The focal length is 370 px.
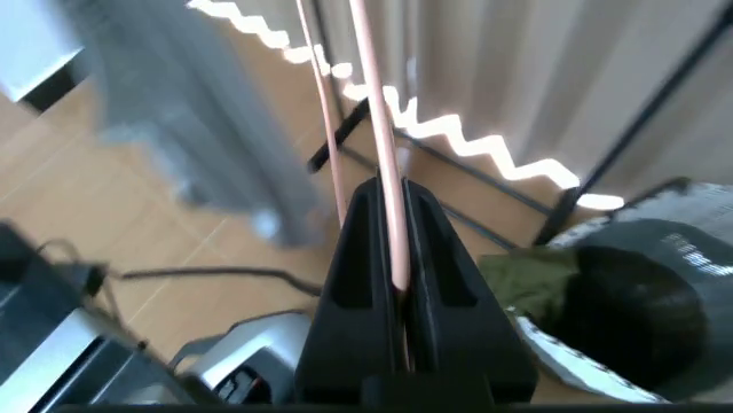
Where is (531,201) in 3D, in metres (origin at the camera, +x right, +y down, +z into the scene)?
(0.484, -0.015, 1.097)

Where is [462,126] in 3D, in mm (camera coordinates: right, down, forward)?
(307, -255, 1206)

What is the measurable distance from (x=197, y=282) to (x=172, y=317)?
0.121 metres

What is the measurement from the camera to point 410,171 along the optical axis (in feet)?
3.960

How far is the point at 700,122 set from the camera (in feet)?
2.503

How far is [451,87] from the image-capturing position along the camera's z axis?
3.539 feet

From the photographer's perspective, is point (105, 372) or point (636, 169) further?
point (636, 169)

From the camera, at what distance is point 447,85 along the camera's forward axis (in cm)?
107.9

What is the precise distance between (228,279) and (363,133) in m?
0.643

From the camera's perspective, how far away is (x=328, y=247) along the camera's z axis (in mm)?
1154

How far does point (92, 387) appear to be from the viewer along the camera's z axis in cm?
39.9

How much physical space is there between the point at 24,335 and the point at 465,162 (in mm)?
1072

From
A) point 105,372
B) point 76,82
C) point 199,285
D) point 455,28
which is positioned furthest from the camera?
point 76,82

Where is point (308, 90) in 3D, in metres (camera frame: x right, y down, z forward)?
(-0.216, -0.433, 1.397)

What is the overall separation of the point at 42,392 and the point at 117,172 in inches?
47.34

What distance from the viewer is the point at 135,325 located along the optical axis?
44.59 inches

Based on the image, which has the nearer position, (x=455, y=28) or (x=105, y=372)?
(x=105, y=372)

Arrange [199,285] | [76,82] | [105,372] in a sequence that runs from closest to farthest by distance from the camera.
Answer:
[105,372]
[199,285]
[76,82]

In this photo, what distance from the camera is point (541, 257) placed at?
0.587m

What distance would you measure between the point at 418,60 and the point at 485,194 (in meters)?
0.437

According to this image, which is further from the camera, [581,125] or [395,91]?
[395,91]

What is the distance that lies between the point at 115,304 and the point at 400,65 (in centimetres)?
115.3

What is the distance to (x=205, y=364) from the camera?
803 mm
